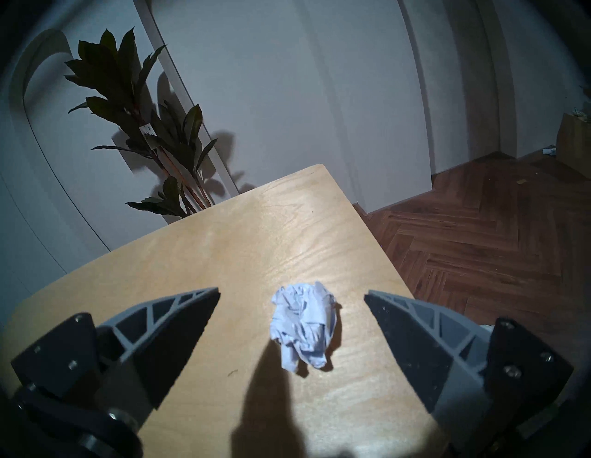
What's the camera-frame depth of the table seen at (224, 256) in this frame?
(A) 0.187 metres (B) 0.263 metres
(B)
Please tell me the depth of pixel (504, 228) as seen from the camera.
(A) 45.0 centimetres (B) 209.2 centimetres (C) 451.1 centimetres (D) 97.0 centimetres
(D)
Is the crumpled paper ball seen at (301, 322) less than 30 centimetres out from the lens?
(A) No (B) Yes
(B)
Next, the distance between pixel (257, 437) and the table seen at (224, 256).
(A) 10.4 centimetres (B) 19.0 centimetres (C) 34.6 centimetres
(B)
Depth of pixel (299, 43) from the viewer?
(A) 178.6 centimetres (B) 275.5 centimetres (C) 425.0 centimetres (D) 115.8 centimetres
(D)
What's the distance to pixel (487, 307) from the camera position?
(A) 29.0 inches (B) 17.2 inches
(A)
